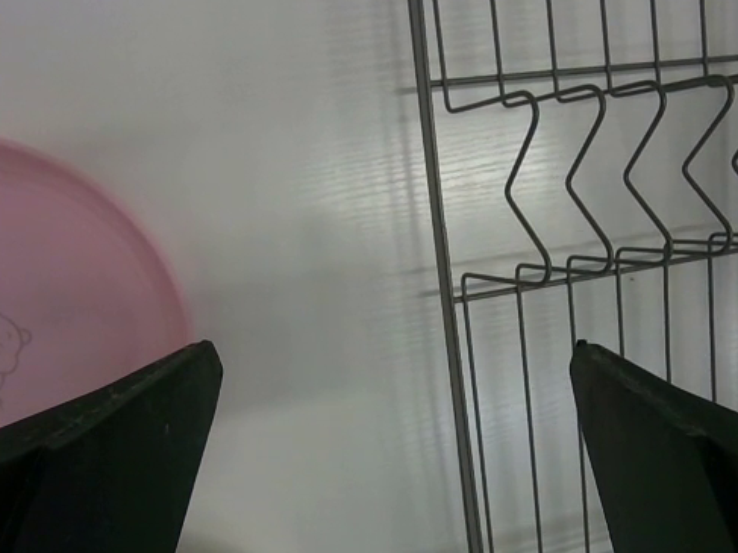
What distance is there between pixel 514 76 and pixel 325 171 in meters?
0.113

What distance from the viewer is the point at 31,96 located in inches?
11.15

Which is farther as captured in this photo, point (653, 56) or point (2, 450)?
point (653, 56)

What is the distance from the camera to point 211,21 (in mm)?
289

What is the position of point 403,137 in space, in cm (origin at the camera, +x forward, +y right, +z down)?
(31.1, 1.9, -7.3)

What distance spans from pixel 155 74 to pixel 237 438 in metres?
0.187

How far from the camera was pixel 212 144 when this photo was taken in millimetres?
297

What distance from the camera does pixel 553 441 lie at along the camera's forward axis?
1.147 ft

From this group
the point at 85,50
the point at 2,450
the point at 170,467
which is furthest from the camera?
the point at 85,50

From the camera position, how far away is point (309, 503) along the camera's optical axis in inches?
13.10

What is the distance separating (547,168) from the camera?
324 millimetres

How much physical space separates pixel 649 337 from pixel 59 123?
338 millimetres

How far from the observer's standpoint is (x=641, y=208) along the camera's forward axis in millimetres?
336

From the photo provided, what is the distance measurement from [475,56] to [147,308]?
0.211 metres

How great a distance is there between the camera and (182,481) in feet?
0.423

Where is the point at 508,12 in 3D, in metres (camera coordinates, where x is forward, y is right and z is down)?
(0.307, 0.074, -0.139)

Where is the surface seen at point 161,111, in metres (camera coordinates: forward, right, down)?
(0.292, -0.098, -0.079)

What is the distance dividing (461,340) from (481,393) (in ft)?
0.113

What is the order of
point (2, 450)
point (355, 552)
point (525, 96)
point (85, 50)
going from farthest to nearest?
point (355, 552), point (525, 96), point (85, 50), point (2, 450)

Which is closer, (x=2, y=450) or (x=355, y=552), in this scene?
(x=2, y=450)

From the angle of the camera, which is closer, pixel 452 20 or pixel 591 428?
pixel 591 428

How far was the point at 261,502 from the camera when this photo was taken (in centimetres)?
32.8

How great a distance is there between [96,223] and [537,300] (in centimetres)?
23.3
